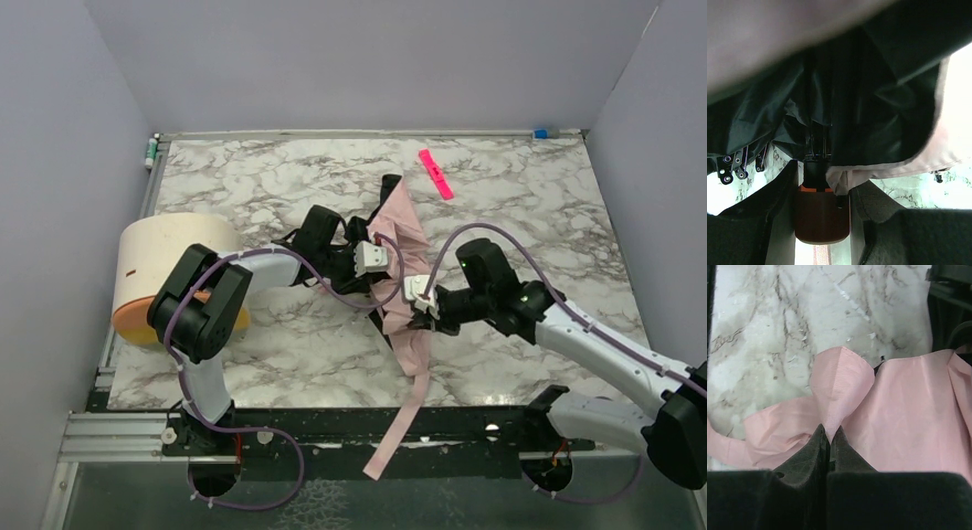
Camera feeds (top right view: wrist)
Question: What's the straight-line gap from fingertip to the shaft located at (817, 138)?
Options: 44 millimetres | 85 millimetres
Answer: 44 millimetres

